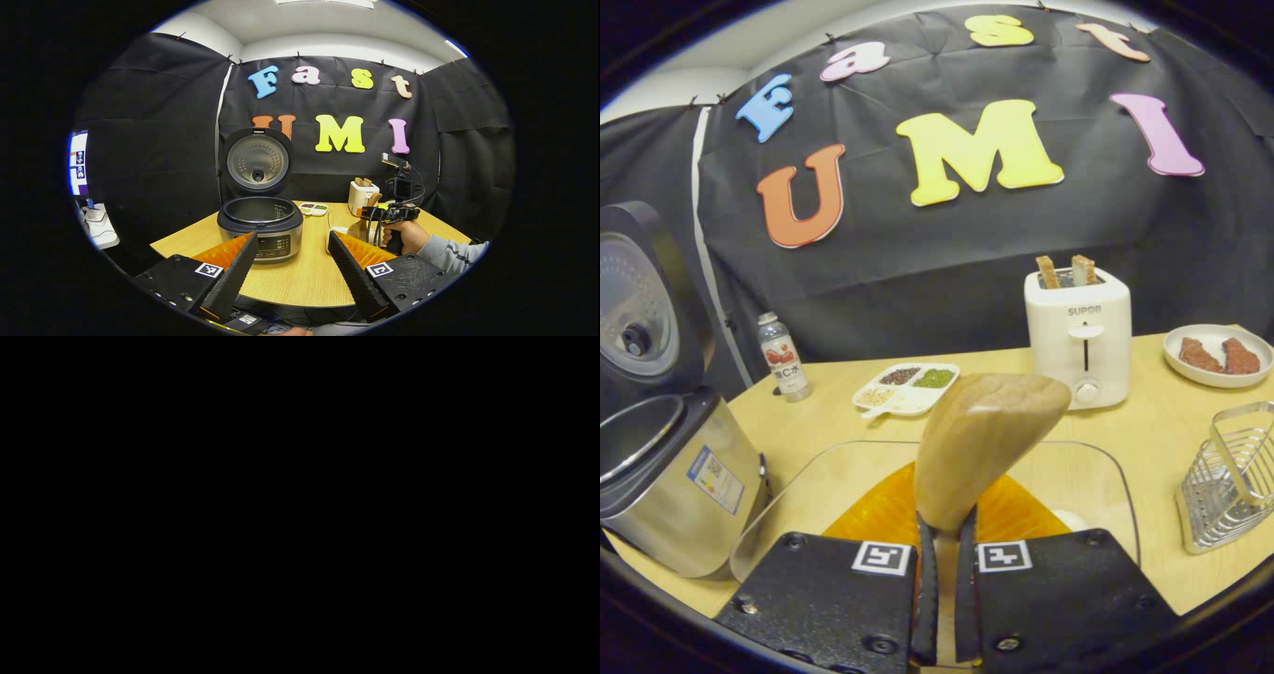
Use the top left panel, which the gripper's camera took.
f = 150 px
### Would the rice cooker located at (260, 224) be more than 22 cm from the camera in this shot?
yes

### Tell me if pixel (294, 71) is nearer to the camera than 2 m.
yes

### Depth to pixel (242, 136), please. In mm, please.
I'd estimate 402 mm.

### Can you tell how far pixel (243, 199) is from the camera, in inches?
About 17.1 in.

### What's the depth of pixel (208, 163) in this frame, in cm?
Estimated at 95.8 cm.

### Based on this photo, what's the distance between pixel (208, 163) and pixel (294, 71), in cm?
roughly 104.2 cm

